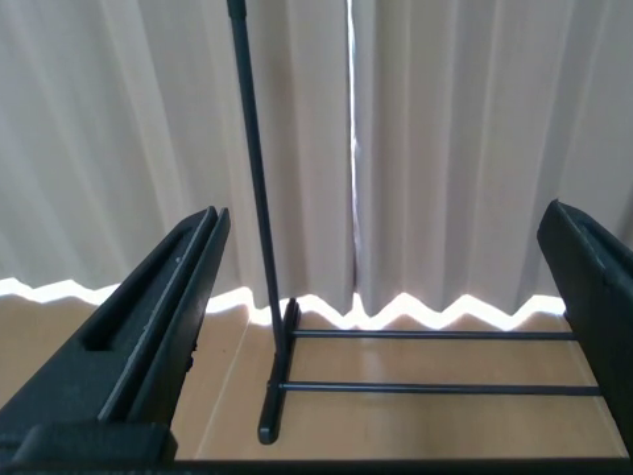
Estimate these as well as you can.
### What is the distance between the camera and the spot at (385, 392)?
95.5 cm

### What's the camera's distance to the spot at (416, 99)?
87.0 cm

### What's the camera's distance to the spot at (32, 178)?
111.8 cm

### Pick the nearer of the spot at (311, 319) and the spot at (273, 313).
the spot at (273, 313)

### What's the depth of the spot at (21, 25) in this frame?
90.3 cm

